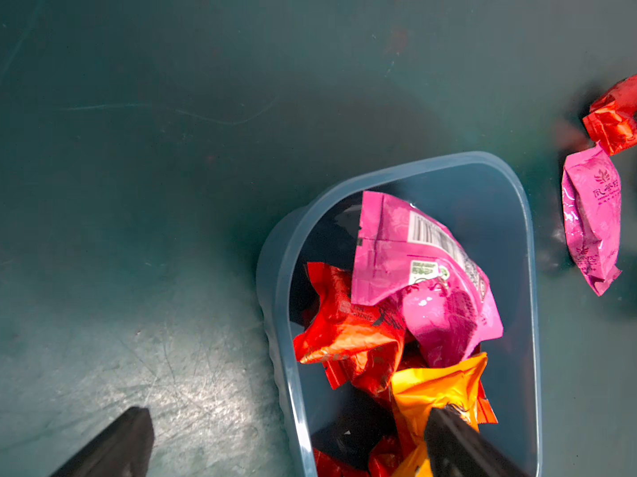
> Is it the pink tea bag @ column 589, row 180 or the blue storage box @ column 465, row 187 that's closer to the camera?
blue storage box
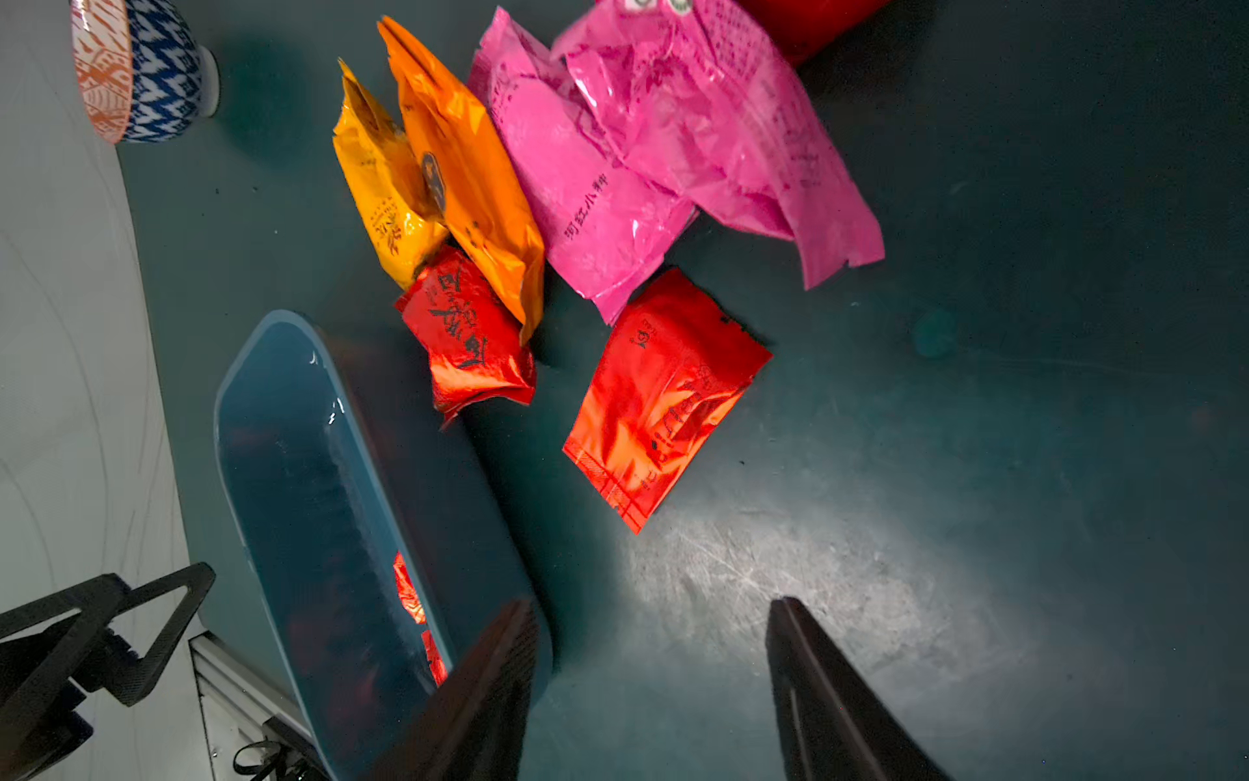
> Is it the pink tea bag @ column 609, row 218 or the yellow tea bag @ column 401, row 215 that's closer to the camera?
pink tea bag
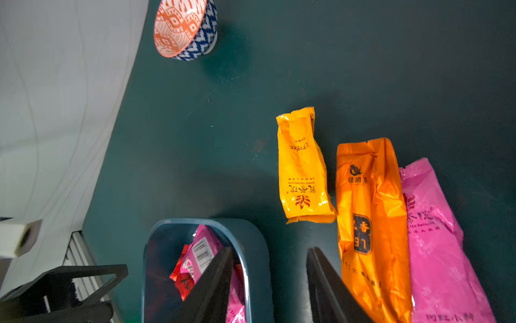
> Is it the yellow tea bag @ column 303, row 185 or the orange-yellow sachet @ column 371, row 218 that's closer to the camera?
orange-yellow sachet
